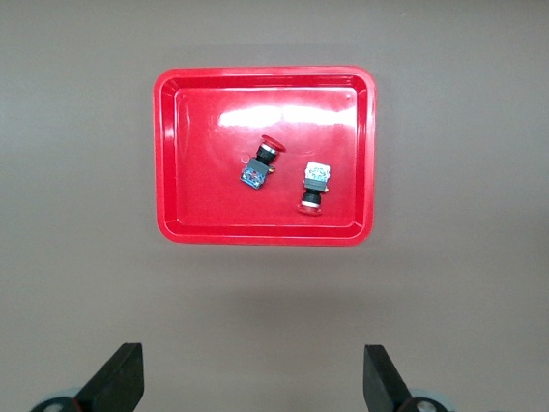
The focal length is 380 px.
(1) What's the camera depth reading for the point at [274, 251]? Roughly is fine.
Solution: 61cm
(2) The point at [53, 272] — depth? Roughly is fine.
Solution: 64cm
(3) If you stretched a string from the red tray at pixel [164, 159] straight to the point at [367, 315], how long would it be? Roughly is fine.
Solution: 41cm
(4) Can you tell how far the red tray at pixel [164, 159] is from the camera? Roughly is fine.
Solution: 58cm
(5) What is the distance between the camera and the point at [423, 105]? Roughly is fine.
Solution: 57cm
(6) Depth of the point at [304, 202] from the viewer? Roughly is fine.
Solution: 56cm
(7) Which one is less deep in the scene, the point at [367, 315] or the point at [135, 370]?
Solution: The point at [135, 370]
